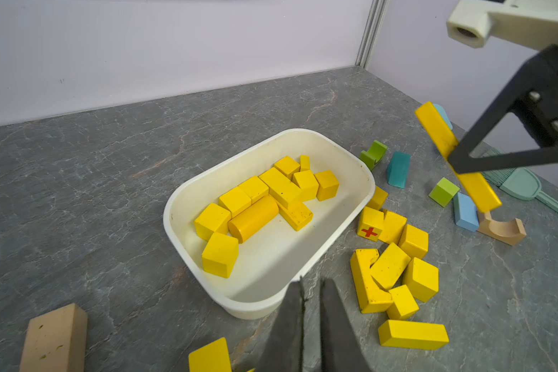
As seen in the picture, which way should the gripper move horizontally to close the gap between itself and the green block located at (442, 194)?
right
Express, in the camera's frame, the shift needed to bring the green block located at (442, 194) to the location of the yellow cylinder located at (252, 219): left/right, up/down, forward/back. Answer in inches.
12 left, then 1 down, then 4 back
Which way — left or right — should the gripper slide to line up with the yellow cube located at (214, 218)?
left
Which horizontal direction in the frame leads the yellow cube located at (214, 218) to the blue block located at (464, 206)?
right
